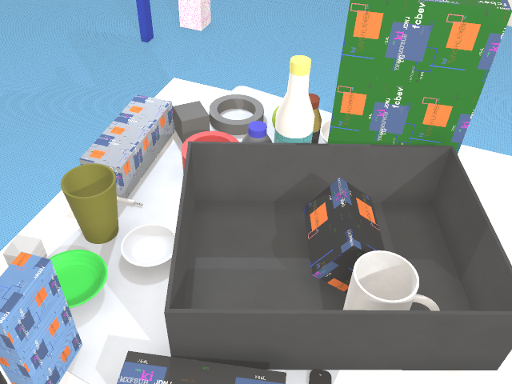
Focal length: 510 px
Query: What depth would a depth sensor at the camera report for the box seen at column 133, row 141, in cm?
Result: 84 cm
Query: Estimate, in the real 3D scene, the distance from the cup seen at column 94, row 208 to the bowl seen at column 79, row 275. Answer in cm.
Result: 10 cm
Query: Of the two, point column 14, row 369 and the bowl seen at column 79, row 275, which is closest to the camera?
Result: Point column 14, row 369
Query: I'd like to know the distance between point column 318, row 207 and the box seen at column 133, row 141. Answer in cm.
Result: 33 cm
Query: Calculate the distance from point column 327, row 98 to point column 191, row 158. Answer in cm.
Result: 197 cm
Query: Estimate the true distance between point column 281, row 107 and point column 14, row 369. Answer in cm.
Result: 49 cm
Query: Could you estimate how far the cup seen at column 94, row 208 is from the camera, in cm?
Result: 70 cm
